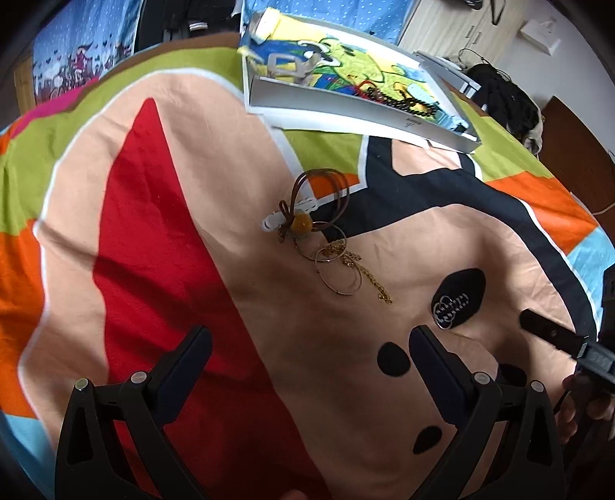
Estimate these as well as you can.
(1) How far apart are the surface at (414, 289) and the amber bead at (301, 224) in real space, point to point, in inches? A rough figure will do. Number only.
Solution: 5
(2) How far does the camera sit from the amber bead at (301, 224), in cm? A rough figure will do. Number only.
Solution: 18
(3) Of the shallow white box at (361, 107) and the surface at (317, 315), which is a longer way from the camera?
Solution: shallow white box at (361, 107)
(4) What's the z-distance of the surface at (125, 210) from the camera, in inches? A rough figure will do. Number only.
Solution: 5
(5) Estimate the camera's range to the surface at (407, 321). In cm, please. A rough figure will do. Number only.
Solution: 20
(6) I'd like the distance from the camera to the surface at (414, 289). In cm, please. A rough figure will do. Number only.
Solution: 22
